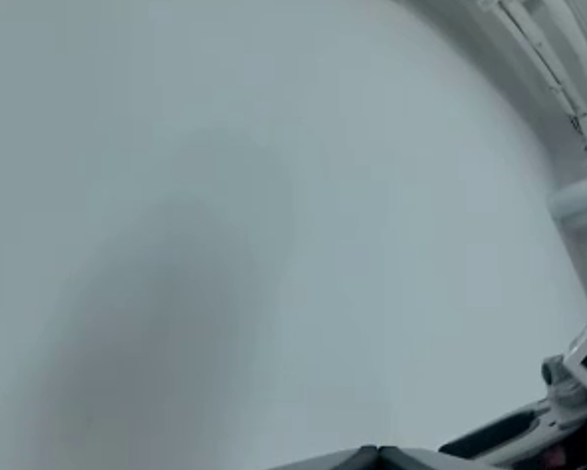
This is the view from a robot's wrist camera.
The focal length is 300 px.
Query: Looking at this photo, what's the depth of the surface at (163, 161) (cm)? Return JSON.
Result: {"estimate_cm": 46.3}
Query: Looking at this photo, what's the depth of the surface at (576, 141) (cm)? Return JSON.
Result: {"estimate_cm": 135.0}
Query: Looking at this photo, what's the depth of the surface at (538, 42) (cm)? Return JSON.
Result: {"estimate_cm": 107.0}
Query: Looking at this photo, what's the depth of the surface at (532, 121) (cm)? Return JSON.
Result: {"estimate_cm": 143.2}
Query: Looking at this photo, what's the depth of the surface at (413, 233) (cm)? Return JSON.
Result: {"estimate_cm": 64.0}
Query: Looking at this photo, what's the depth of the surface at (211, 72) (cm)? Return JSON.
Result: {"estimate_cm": 56.7}
